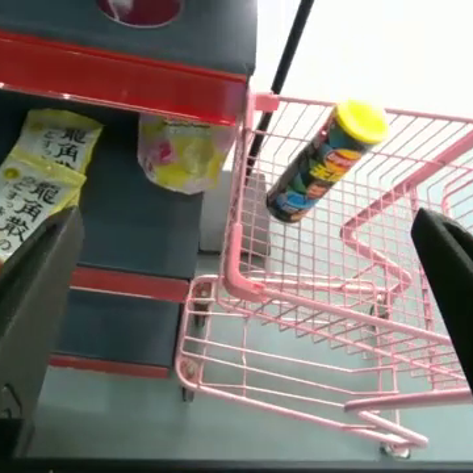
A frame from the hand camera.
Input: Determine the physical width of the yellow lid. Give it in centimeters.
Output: 6.4 cm.
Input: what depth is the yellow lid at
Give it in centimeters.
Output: 48.1 cm.
